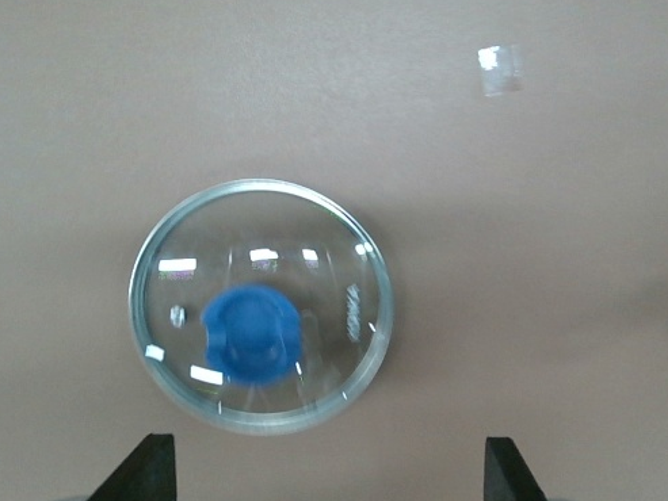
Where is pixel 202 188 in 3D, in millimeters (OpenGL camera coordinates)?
(-83, 39, -339)

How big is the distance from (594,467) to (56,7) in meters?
0.475

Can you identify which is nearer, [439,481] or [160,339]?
[160,339]

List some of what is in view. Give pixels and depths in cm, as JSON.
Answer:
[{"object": "lid", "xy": [320, 244], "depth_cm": 34.1}]

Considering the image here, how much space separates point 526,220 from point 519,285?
45 millimetres

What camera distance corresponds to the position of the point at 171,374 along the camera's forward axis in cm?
35.4

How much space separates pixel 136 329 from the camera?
1.125ft

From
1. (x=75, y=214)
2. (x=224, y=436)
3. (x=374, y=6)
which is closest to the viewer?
(x=374, y=6)

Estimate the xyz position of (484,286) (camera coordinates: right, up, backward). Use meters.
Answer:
(0.103, -0.024, -0.352)

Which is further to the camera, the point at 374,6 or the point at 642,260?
the point at 642,260

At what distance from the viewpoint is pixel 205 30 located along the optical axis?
1.055 feet

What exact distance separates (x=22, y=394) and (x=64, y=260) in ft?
0.323

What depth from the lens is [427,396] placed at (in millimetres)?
366

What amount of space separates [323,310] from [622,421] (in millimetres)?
237

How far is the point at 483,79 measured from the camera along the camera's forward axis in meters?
0.328

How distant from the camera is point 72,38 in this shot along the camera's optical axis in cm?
32.2

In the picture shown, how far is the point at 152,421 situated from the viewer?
367mm

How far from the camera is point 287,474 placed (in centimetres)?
37.6
